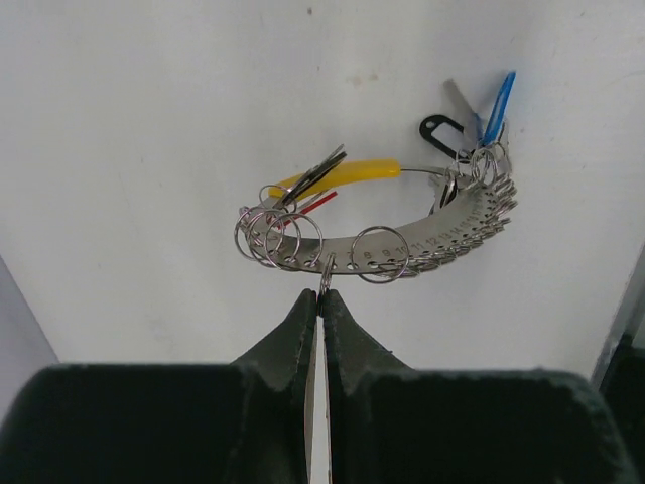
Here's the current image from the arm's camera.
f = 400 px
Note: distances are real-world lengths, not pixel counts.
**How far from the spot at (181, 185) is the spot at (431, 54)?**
0.244 metres.

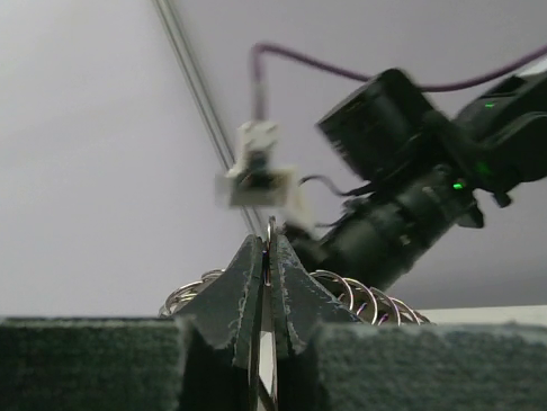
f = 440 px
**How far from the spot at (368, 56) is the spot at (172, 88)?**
0.429 metres.

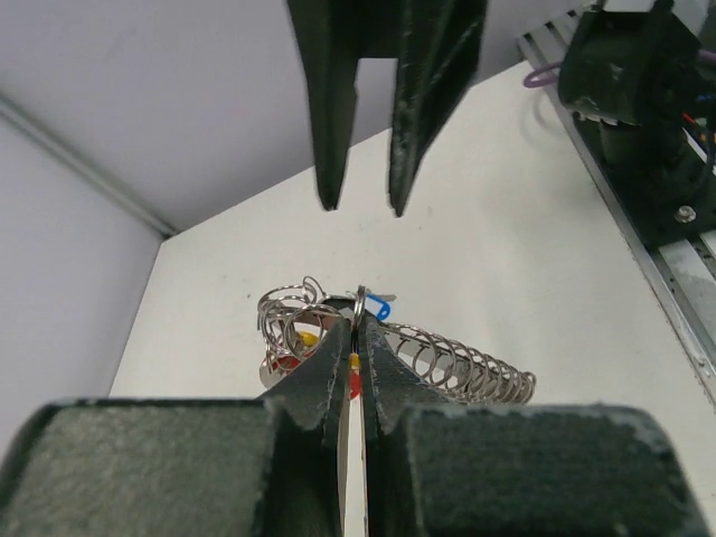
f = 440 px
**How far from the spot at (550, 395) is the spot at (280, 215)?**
0.472 metres.

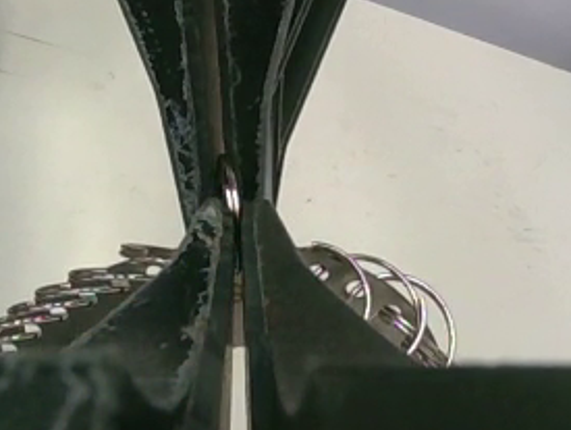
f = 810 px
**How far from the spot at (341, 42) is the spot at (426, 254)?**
0.229 metres.

